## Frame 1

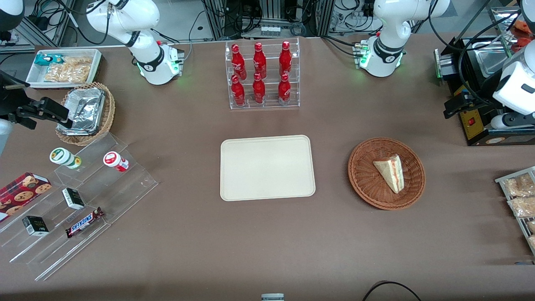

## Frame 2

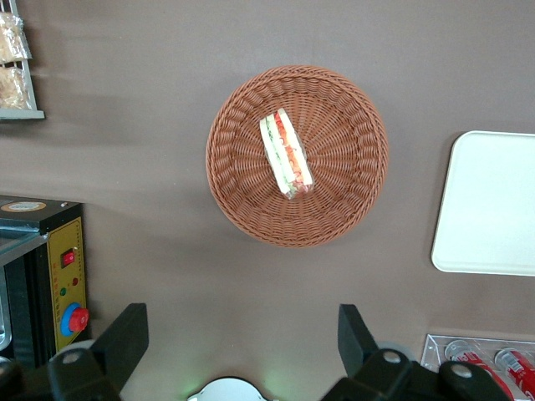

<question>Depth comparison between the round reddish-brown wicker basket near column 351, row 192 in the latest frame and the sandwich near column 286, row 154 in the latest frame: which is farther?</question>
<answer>The round reddish-brown wicker basket, by depth.</answer>
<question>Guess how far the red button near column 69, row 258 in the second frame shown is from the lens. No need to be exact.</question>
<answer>Close to 56 cm.</answer>
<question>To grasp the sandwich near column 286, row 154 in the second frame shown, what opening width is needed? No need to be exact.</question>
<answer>I'd put it at 5 cm.</answer>
